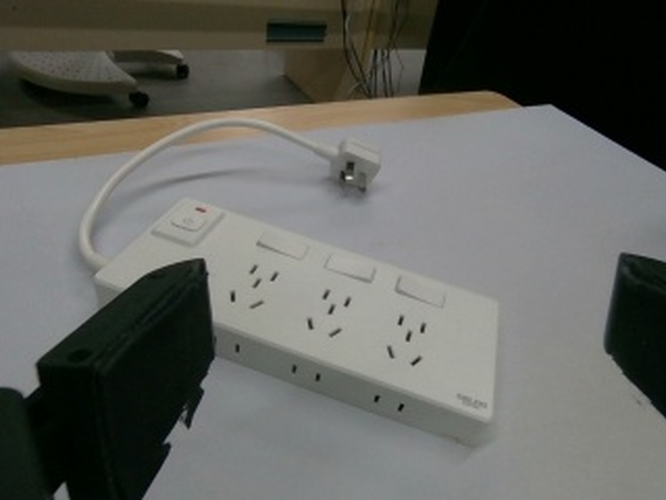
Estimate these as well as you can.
Is the plug @ (354,163)'s width bigger than 0.64in?
[a] No
[b] Yes
[b] Yes
In this picture, how far from the camera is the white power strip?
[a] 15in
[b] 25in
[c] 9in
[d] 6in
[c] 9in
